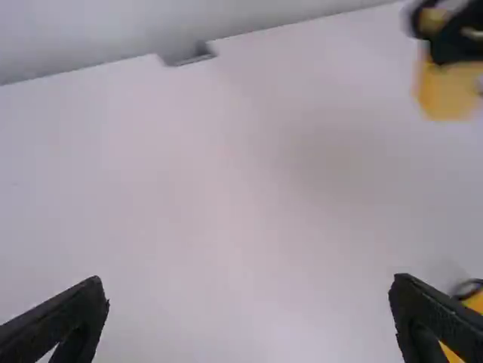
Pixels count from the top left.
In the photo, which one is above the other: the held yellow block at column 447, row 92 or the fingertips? The held yellow block at column 447, row 92
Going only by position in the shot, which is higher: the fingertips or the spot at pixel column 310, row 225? The spot at pixel column 310, row 225
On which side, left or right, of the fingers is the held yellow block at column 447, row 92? Right
